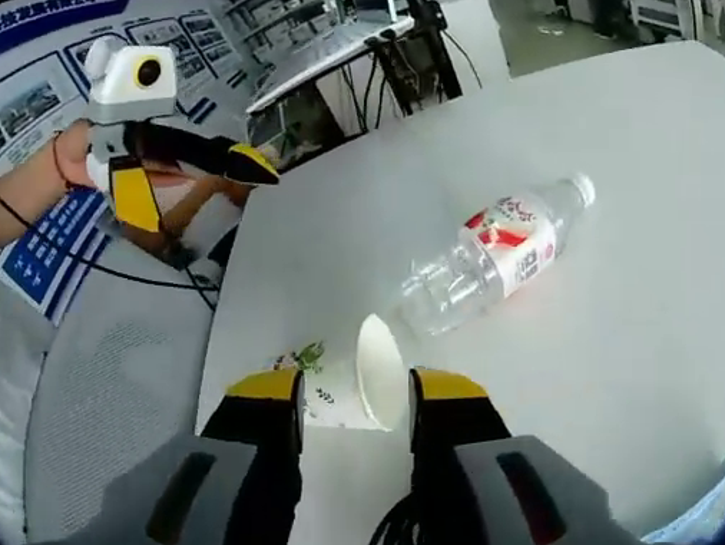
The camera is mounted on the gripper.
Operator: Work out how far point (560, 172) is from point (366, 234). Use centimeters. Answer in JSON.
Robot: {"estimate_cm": 21.1}
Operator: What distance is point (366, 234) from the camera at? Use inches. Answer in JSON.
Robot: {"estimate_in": 12.1}
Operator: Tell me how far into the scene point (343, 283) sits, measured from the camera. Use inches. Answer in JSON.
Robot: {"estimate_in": 11.1}
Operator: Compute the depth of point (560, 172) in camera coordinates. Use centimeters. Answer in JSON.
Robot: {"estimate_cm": 23.9}
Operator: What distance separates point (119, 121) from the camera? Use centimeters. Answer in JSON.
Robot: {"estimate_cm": 15.5}
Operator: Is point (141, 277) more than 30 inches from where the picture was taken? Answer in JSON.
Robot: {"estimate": false}
